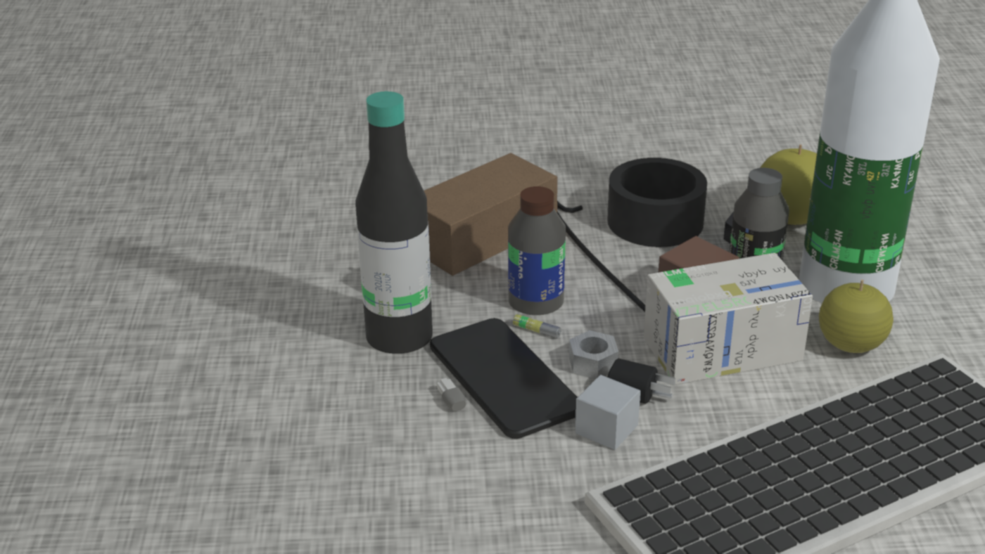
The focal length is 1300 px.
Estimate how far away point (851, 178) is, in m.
1.121
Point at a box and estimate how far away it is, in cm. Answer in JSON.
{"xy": [726, 318], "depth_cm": 107.7}
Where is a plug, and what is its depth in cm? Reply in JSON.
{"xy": [451, 395], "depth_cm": 107.4}
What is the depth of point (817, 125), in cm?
150.0
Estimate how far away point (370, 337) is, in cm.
114.7
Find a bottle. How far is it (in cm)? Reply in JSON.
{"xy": [760, 216], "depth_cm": 117.7}
